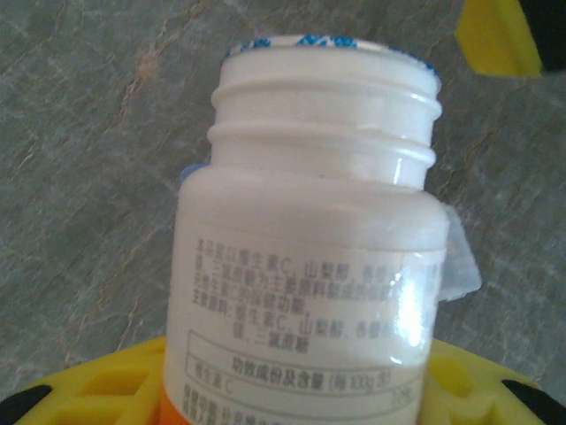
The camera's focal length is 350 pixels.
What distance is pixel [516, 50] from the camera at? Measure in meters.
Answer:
0.09 m
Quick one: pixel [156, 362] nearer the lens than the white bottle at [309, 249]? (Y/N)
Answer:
N
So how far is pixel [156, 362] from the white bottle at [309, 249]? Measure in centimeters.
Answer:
5 cm
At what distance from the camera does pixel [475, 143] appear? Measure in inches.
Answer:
8 in
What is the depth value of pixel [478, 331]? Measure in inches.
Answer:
7 in
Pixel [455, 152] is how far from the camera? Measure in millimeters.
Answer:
191 mm
